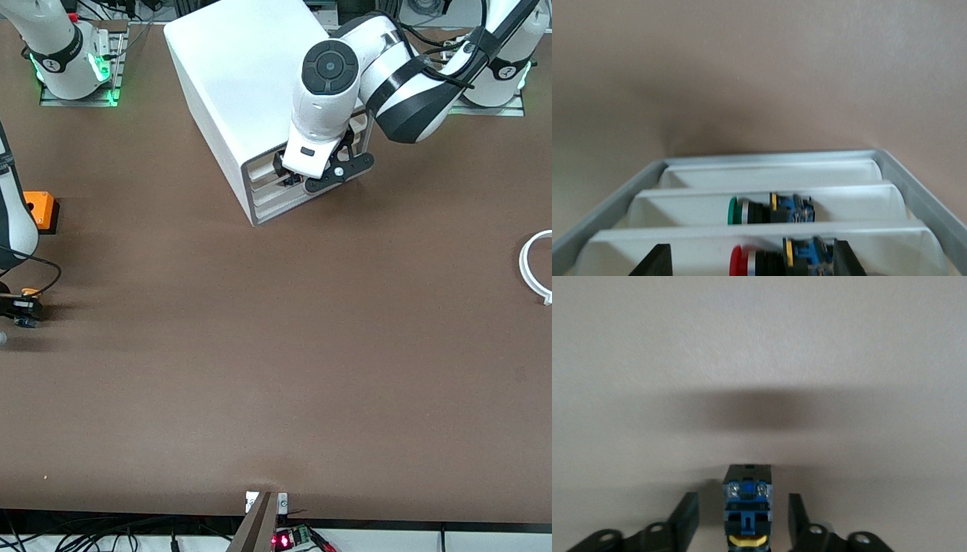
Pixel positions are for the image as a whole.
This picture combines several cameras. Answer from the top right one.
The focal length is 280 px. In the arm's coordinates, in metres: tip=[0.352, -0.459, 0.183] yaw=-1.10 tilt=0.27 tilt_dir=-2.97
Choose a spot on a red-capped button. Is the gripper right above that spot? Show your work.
Red-capped button: at (776, 264)
Where the gripper would land: (775, 143)
Error right in the picture: about 0.012 m
Error up in the picture: about -0.025 m
Picture right, in the arm's axes = (cos(yaw), sin(yaw)) = (cos(-1.10), sin(-1.10)) = (0.454, -0.891)
Picture up, in the arm's axes = (-sin(yaw), cos(yaw)) = (0.891, 0.454)
Move = error right * picture right + error up * picture up = 0.012 * (0.454, -0.891) + (-0.025) * (0.891, 0.454) = (-0.017, -0.022) m
Goal = tip + move = (0.352, -0.459) + (-0.017, -0.022) = (0.335, -0.481) m
Distance to move = sqrt((-0.017)^2 + (-0.022)^2) = 0.028 m
Lined up (within 0.02 m)? 0.028 >= 0.02, so no
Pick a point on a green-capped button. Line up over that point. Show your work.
Green-capped button: at (769, 210)
Where the gripper would land: (775, 143)
Error right in the picture: about 0.002 m
Error up in the picture: about -0.028 m
Picture right, in the arm's axes = (cos(yaw), sin(yaw)) = (cos(-1.10), sin(-1.10)) = (0.454, -0.891)
Picture up, in the arm's axes = (-sin(yaw), cos(yaw)) = (0.891, 0.454)
Move = error right * picture right + error up * picture up = 0.002 * (0.454, -0.891) + (-0.028) * (0.891, 0.454) = (-0.024, -0.014) m
Goal = tip + move = (0.352, -0.459) + (-0.024, -0.014) = (0.328, -0.473) m
Distance to move = sqrt((-0.024)^2 + (-0.014)^2) = 0.028 m
Lined up before moving (within 0.02 m)? 0.028 >= 0.02, so no
